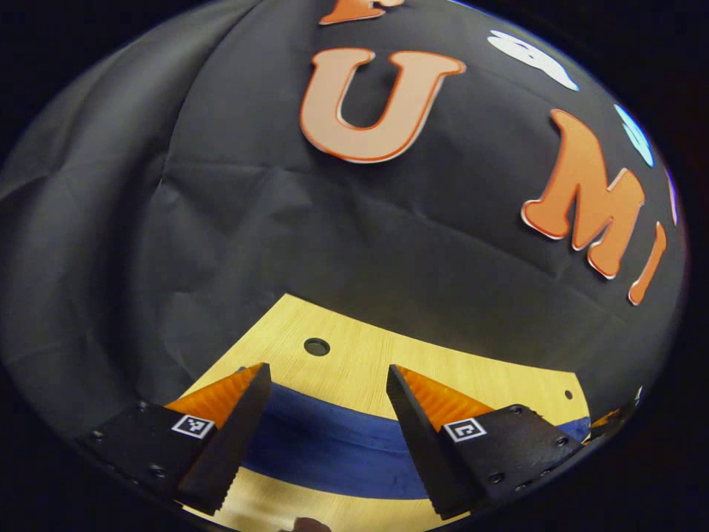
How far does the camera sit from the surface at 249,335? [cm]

~41.4 cm

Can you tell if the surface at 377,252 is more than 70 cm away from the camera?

nope

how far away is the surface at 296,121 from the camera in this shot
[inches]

~13.4 in

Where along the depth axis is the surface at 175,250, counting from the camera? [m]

~0.467 m

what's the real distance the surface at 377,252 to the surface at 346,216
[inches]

~4.0 in

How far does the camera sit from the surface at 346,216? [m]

~0.443 m

